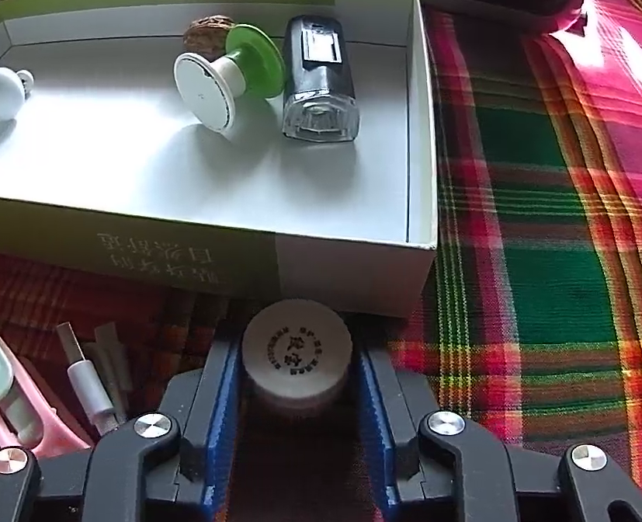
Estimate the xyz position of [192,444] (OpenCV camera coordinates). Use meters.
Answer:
(-0.022, 0.033, 0.078)

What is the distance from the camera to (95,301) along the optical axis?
139 mm

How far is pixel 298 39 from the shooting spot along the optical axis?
18.1 cm

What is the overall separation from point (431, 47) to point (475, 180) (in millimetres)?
92

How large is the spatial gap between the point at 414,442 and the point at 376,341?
37mm

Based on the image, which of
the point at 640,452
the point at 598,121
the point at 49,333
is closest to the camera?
the point at 640,452

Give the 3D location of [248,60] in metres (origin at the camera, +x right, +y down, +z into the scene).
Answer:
(-0.027, -0.076, 0.169)

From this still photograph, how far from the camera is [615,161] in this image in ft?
0.58

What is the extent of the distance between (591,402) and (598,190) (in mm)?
88

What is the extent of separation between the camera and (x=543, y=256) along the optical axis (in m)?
0.15

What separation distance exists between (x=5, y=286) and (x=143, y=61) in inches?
5.08

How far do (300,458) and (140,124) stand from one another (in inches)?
5.68

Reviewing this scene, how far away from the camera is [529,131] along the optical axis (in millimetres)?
185

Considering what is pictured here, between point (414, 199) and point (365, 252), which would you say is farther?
point (414, 199)

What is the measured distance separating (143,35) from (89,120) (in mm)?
68

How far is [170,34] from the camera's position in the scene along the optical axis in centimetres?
21.8

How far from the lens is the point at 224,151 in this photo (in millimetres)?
173

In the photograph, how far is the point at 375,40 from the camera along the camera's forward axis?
0.21 metres

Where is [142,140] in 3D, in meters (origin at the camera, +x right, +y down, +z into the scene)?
(-0.071, -0.047, 0.177)

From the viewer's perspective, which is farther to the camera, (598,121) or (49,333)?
(598,121)

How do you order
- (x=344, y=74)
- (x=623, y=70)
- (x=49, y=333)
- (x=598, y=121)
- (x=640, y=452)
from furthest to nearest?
1. (x=623, y=70)
2. (x=598, y=121)
3. (x=344, y=74)
4. (x=49, y=333)
5. (x=640, y=452)

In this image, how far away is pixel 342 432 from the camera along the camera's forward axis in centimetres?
11.9

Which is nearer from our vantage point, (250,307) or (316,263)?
(316,263)
